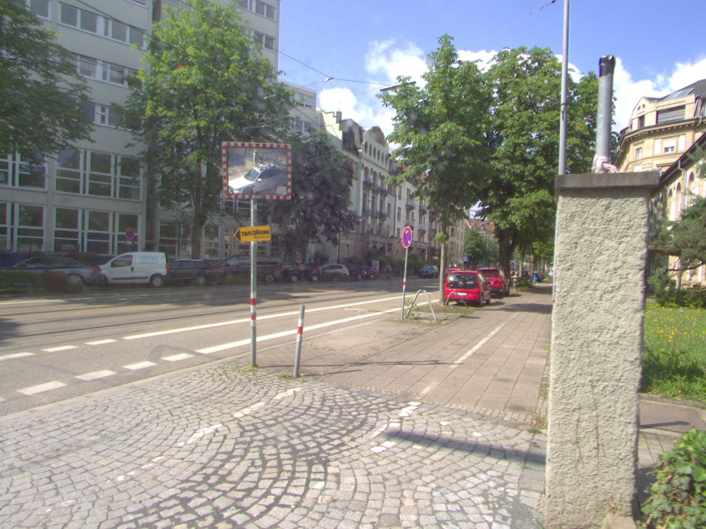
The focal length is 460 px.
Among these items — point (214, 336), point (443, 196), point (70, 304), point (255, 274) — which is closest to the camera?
point (214, 336)

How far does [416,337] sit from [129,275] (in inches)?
671

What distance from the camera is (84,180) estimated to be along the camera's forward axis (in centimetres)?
2962

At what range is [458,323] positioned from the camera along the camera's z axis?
1262 cm

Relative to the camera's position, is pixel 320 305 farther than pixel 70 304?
Yes

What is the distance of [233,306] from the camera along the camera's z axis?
48.2 ft

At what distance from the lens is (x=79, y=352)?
7.14 meters

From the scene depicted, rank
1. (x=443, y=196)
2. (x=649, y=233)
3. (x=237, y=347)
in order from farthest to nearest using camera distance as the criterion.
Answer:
(x=443, y=196), (x=237, y=347), (x=649, y=233)

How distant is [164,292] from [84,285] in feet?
10.2

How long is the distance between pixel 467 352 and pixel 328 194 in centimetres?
2976

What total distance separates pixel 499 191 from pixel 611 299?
2678 centimetres

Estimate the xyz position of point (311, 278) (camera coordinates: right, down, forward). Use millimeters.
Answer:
(-3320, 1053, 36878)

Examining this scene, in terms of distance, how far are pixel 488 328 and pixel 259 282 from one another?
20091mm

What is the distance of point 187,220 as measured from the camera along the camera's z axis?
3481 cm

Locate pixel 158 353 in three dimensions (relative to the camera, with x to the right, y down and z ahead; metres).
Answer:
(-3.17, 1.40, 7.46)

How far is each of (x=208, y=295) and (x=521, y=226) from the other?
18.2 meters

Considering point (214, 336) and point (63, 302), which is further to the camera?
point (63, 302)

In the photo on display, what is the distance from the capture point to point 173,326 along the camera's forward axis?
1005 cm

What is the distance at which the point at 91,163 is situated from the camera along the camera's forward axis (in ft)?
98.0

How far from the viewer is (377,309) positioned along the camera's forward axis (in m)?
16.6

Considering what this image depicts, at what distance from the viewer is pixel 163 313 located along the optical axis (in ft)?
40.1

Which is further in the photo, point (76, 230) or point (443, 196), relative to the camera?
point (76, 230)

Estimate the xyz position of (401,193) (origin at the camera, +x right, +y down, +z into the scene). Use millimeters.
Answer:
(8268, -11698, 78828)
